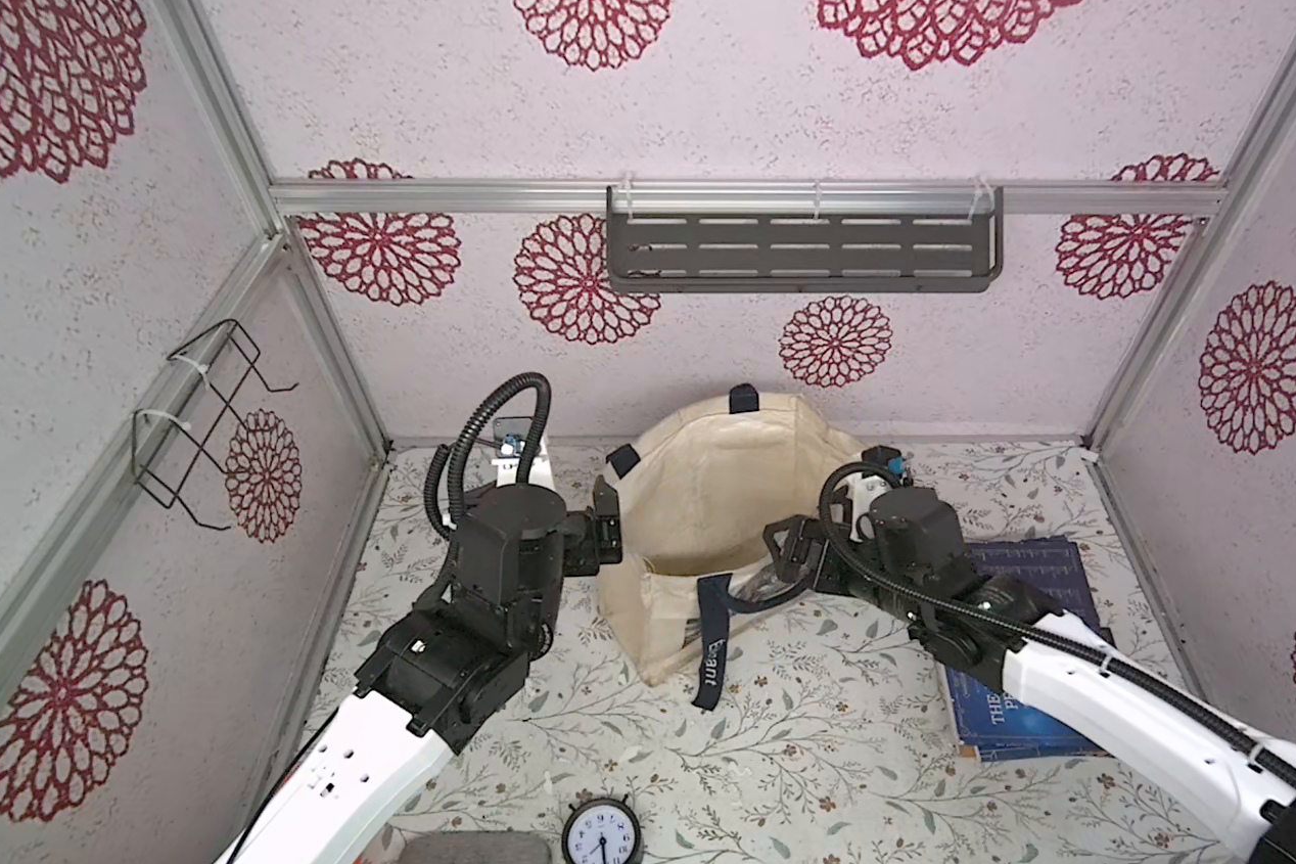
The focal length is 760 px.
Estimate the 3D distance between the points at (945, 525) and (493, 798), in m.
0.606
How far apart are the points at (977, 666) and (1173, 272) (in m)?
0.776
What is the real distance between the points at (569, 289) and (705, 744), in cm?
64.2
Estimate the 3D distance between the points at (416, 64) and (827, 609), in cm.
81.8
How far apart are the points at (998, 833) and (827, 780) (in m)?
0.194
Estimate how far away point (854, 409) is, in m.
1.253
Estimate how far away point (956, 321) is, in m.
1.118
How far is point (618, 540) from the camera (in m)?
0.656
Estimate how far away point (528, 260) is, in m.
1.029
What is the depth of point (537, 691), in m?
0.955
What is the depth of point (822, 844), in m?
0.848
